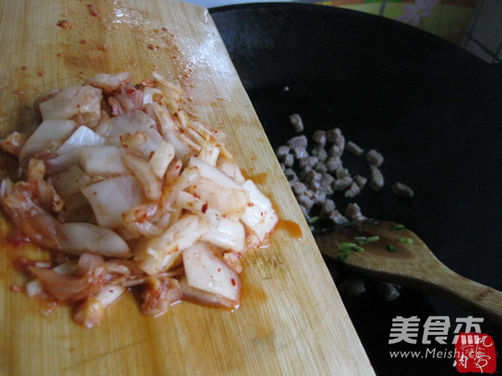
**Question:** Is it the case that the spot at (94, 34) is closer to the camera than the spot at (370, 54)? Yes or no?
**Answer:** Yes

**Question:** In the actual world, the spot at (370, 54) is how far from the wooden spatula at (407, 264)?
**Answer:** Approximately 26.4 cm

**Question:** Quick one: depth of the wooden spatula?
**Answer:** Approximately 47.5 cm

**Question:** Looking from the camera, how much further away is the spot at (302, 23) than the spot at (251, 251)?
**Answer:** Approximately 22.8 cm

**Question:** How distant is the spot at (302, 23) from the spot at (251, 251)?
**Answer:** Approximately 32.1 cm

